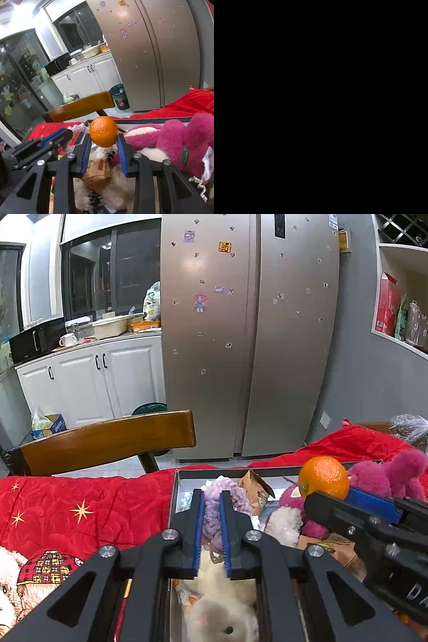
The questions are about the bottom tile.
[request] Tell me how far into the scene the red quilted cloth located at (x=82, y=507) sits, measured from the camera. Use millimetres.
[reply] Approximately 204 mm
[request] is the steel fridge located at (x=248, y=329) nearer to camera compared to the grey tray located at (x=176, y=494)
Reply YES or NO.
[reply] NO
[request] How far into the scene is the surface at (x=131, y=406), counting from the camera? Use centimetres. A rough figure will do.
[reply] Approximately 146 cm
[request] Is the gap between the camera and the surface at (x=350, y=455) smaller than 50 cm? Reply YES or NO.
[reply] YES
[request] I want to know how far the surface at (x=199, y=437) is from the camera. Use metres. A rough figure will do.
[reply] Approximately 1.20 m
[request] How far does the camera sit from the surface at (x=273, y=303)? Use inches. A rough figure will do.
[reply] Approximately 31 in
